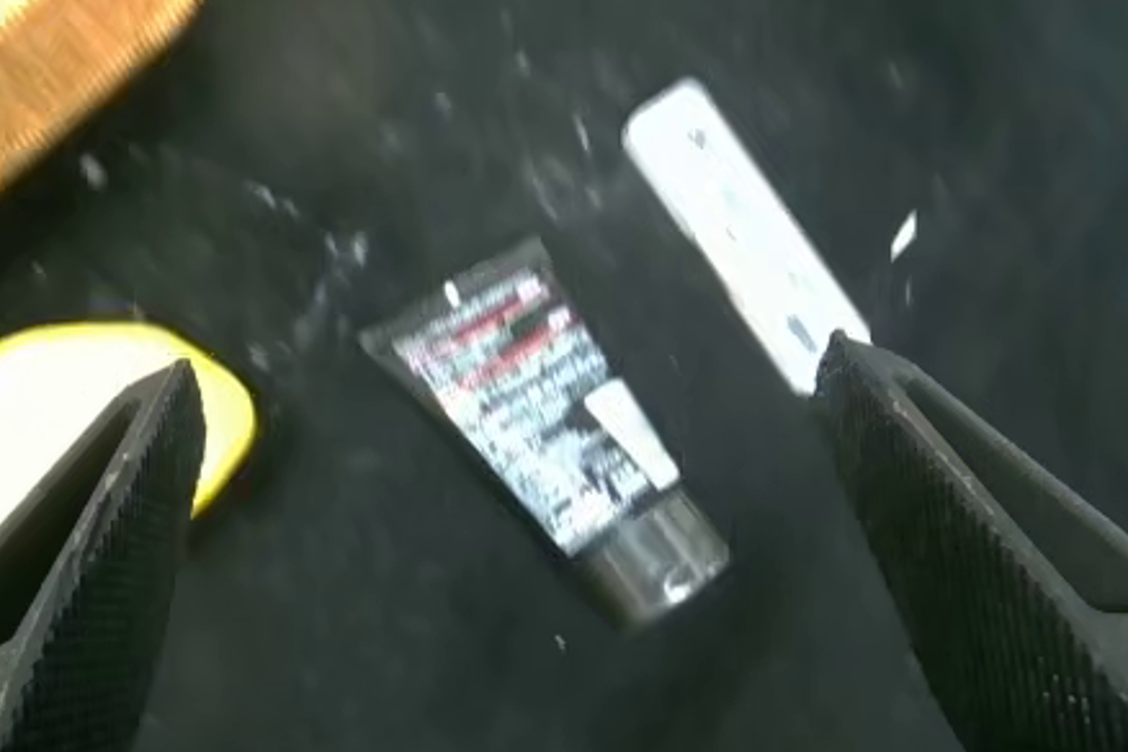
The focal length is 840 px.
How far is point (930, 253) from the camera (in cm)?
35.5
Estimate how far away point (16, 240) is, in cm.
26.3
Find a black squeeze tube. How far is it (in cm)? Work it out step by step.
Pixel: (490, 351)
Edge pixels: (445, 283), (652, 618)
Apparent span = √((652 − 445)² + (618 − 283)²) = 394 px
Actual span ≈ 13.2 cm
Distance = focal length × actual span / apparent span = 840 × 13.2 / 394 = 28.1 cm
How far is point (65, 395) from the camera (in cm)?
21.0
